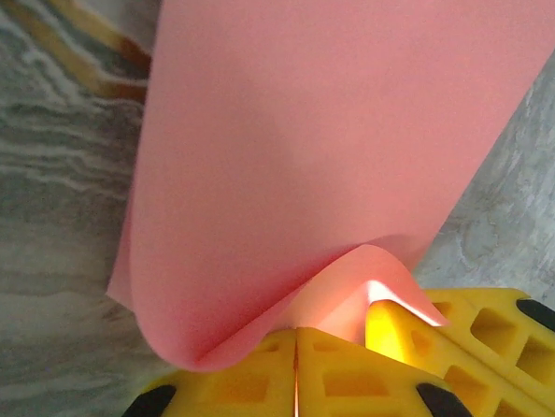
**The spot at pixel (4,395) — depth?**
Around 5.0 centimeters.

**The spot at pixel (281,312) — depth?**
Around 7.8 centimeters.

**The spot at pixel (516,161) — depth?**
Around 13.4 centimeters.

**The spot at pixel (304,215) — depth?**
Around 7.1 centimeters.

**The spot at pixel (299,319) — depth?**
Around 8.8 centimeters.

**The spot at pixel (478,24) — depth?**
Around 7.6 centimeters.

